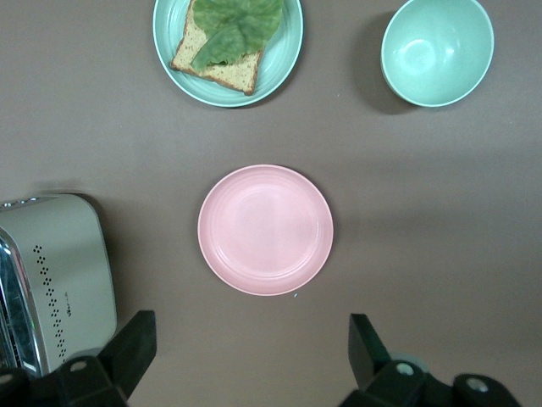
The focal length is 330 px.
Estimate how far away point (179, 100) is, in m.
0.472
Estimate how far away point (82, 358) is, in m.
0.109
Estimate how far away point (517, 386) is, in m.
0.545
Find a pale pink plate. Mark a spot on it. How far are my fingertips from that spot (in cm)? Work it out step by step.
Where the fingertips would meet: at (253, 331), depth ≈ 16.4 cm
Pale pink plate: at (265, 230), depth ≈ 50.2 cm
Ahead = object depth - fingertip depth = 50.2 - 16.4 = 33.8 cm
Right of the fingertips ≈ -0.2 cm
Down from the fingertips ≈ -2.7 cm
Distance = sqrt(ahead^2 + right^2 + down^2) = sqrt(33.8^2 + (-0.2)^2 + (-2.7)^2) = 33.9 cm
